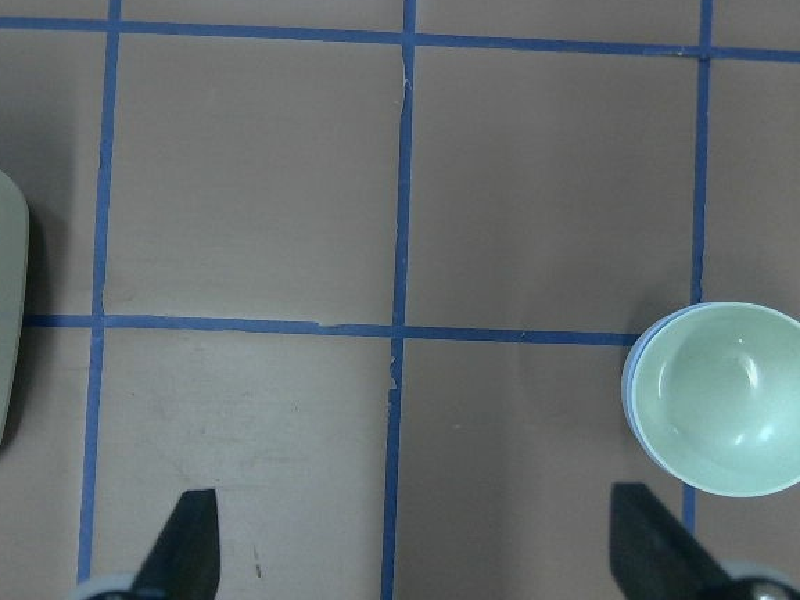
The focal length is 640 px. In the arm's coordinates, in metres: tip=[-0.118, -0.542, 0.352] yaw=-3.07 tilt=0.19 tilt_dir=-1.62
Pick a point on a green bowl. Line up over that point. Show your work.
Green bowl: pixel (732, 401)
Going straight down, the gripper lands at: (369, 374)
Offset right in the image ~ 0.286 m
Offset up in the image ~ -0.026 m
Image right, in the arm's axes = (cos(yaw), sin(yaw)) = (cos(-3.07), sin(-3.07)) = (-0.997, -0.072)
Image up, in the arm's axes = (-sin(yaw), cos(yaw)) = (0.072, -0.997)
Move = offset right * image right + offset up * image up = 0.286 * (-0.997, -0.072) + (-0.026) * (0.072, -0.997) = (-0.287, 0.005) m
New position = tip + move = (-0.118, -0.542) + (-0.287, 0.005) = (-0.405, -0.537) m
Distance to move = sqrt((-0.287)**2 + 0.005**2) = 0.287 m
Lined up already (within 0.02 m)? 0.287 >= 0.02, so no
